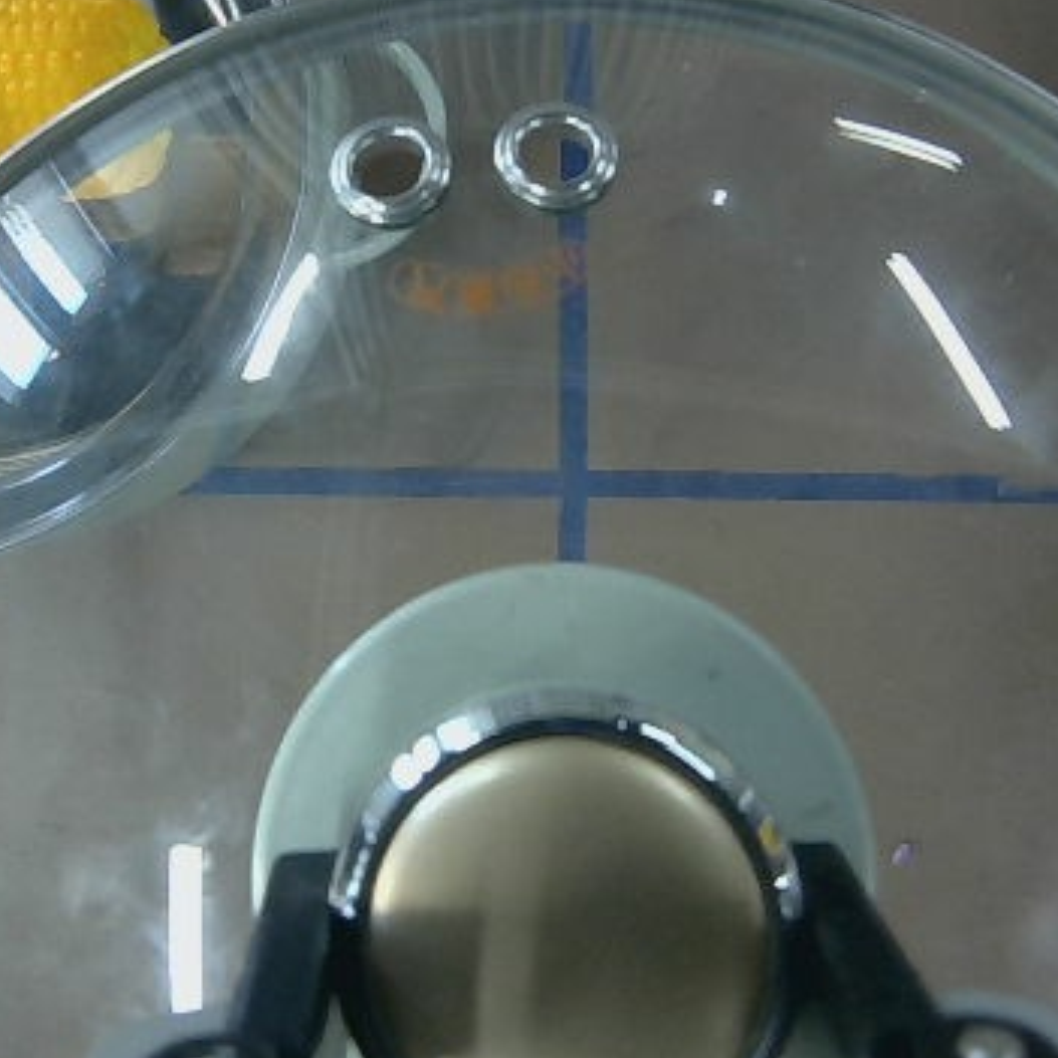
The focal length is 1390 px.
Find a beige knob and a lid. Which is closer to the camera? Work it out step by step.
Beige knob: at (574, 914), depth ≈ 13.5 cm
Lid: at (782, 447), depth ≈ 48.1 cm
Compare the depths: 13.5 < 48.1
Answer: beige knob
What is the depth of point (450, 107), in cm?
22.0
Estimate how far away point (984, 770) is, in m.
0.500
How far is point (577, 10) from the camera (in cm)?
21.1
